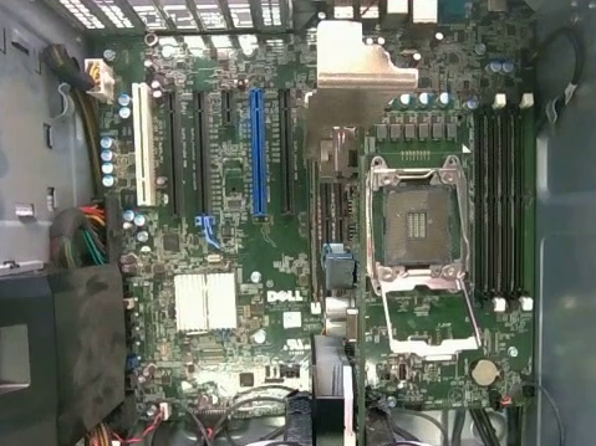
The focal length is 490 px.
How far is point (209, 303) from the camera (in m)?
0.361
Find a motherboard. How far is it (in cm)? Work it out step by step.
Position in the image: (260, 245)
Edges: (121, 213), (532, 202)
Apparent size = √((532 − 121)² + (213 − 202)²) = 411 px
Real size ≈ 30.4 cm
Depth = focal length × real size ÷ apparent size = 490 × 30.4 ÷ 411 = 36.2 cm
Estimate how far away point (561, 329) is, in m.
0.339
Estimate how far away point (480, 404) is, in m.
0.378
